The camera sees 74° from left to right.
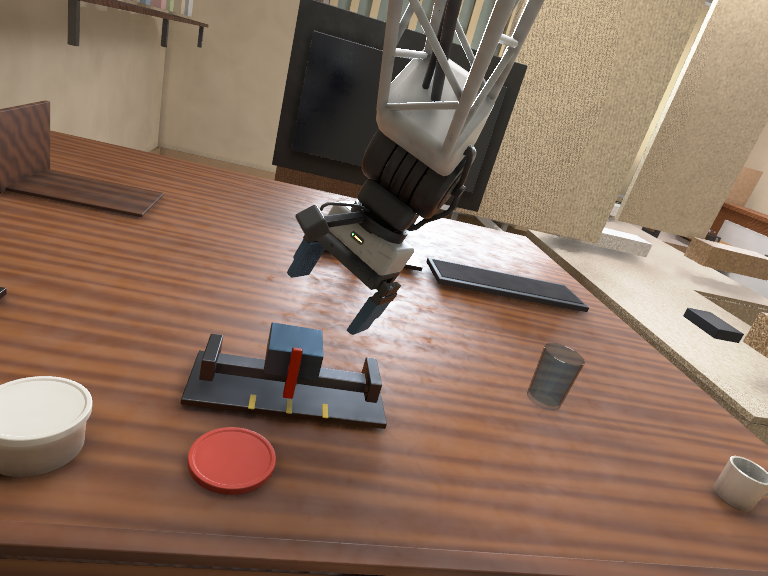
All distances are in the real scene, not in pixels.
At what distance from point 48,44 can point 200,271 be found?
2.321 metres

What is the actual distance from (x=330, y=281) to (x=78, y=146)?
1.052 m

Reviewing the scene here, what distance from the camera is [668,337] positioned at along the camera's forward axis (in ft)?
6.892

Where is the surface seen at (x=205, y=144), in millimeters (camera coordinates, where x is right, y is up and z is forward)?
(-1764, 1418, 5009)

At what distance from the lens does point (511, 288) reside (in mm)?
1356

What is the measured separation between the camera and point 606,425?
2.951 ft

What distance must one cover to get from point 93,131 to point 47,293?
301.7 centimetres

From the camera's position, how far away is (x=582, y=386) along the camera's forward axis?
101.1 cm

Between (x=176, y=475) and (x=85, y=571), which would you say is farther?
(x=176, y=475)

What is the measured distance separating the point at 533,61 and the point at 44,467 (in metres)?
1.554

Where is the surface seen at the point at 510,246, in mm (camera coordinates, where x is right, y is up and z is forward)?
(467, 153, 1874)

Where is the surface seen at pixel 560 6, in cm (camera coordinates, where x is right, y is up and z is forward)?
(51.4, 82.0, 147.6)

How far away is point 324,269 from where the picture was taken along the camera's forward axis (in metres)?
1.214

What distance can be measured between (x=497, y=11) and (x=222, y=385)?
58.8 centimetres

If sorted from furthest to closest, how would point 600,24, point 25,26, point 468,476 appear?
1. point 25,26
2. point 600,24
3. point 468,476

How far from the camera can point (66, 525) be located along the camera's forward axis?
465 millimetres

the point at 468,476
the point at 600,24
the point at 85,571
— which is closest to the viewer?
the point at 85,571

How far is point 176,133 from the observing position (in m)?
4.932

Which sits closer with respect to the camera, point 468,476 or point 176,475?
point 176,475

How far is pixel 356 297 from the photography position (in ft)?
3.664

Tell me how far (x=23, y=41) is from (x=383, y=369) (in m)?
2.527

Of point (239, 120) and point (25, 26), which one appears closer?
point (25, 26)

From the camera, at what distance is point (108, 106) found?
3494 millimetres
